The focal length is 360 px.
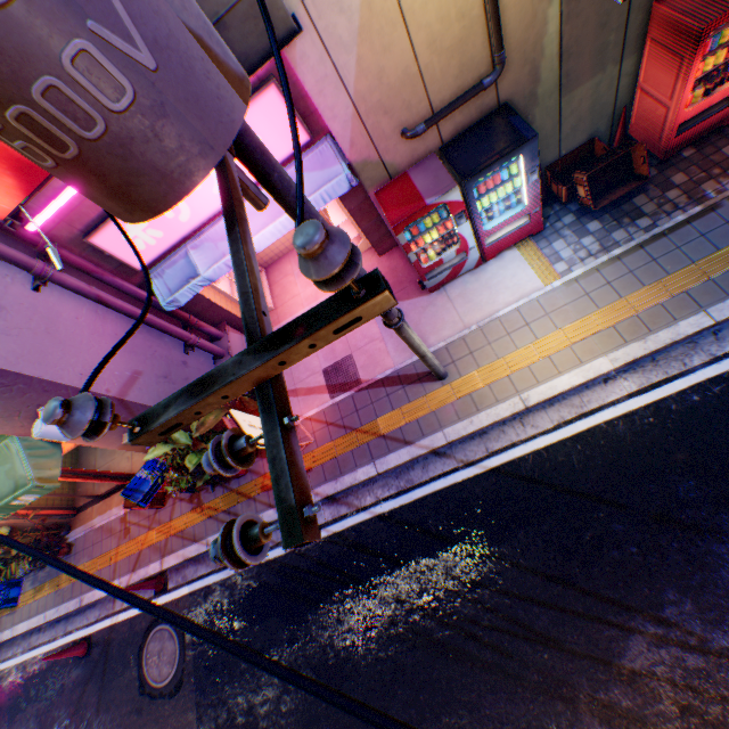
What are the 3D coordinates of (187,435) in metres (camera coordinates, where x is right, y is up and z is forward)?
(-3.17, -1.28, 6.53)

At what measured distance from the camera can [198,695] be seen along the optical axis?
6.87 meters

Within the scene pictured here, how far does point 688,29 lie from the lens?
4555 mm

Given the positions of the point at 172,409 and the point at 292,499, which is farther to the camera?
the point at 172,409

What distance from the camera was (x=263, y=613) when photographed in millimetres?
6840

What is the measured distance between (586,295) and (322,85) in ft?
16.3

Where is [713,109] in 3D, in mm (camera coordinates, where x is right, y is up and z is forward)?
(5313, 3874, 5547)

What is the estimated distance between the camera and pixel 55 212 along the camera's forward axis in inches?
209

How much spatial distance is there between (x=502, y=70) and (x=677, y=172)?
11.8 feet

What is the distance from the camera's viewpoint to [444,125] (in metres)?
5.43

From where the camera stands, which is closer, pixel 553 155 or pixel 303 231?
pixel 303 231

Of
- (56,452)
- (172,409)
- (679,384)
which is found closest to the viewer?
(172,409)

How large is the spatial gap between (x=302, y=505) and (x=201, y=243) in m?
6.32

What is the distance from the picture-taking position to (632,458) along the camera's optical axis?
5.17 meters

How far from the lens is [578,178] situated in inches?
239

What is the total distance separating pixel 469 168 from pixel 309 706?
8.80m

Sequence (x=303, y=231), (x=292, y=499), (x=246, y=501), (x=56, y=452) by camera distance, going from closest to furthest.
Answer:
1. (x=303, y=231)
2. (x=292, y=499)
3. (x=56, y=452)
4. (x=246, y=501)

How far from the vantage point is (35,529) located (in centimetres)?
962

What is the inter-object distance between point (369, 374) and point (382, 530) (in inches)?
113

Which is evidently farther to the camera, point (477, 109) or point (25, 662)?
point (25, 662)

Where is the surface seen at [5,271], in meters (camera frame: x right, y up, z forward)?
(-4.87, 1.26, 4.94)

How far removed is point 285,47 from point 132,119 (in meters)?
3.61

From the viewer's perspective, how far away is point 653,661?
443cm
